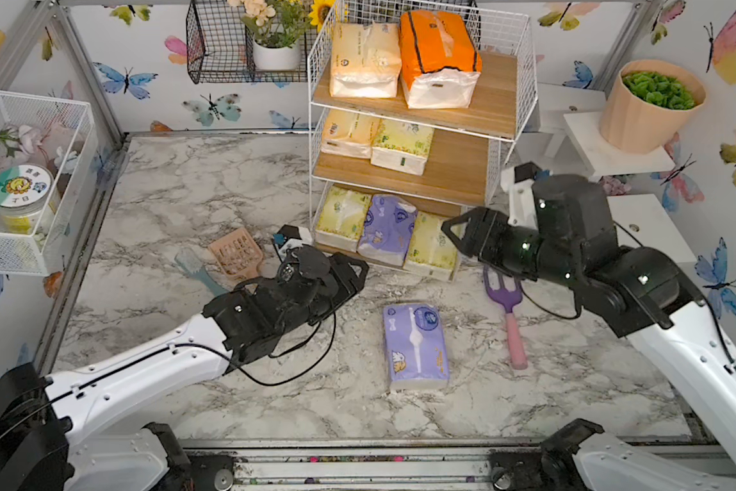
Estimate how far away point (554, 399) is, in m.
0.835
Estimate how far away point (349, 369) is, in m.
0.864
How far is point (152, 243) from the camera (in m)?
1.035
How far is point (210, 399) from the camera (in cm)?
83.5
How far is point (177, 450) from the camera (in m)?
0.683
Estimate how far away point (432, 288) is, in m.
0.964
